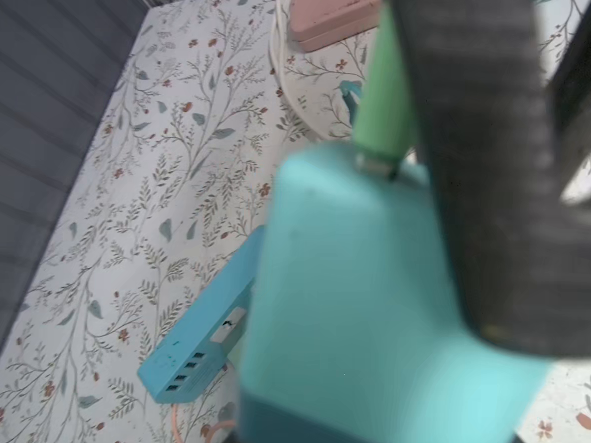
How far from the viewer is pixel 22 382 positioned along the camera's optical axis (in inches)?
18.00

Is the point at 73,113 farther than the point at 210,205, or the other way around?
the point at 73,113

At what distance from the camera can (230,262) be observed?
12.10 inches

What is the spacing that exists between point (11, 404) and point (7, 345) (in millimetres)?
75

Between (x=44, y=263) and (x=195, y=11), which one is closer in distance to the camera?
(x=44, y=263)

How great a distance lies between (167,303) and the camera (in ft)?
1.30

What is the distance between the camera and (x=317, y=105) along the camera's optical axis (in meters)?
0.40

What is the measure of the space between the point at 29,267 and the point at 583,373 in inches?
26.65

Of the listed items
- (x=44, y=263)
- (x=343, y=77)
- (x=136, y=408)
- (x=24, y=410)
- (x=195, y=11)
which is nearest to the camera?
(x=136, y=408)

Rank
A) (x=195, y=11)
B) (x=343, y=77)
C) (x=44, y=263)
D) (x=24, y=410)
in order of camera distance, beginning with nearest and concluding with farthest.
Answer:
(x=343, y=77), (x=24, y=410), (x=44, y=263), (x=195, y=11)

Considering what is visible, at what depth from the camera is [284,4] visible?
50.3cm

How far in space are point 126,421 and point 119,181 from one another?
0.966ft

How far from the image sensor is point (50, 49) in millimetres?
599

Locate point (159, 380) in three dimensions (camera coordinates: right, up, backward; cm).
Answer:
(-10.5, -12.1, -29.2)

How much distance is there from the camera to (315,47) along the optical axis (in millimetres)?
439

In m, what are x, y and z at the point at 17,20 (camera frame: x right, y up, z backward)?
(-0.359, 0.248, -0.570)

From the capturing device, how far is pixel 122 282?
1.456 ft

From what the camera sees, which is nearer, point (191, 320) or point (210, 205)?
point (191, 320)

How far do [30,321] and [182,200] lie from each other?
0.24 meters

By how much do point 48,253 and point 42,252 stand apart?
57mm

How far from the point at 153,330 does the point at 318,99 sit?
0.982ft

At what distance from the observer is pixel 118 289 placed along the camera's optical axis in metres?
0.44

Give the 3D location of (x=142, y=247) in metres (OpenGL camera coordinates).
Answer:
(-0.174, -0.032, -0.451)
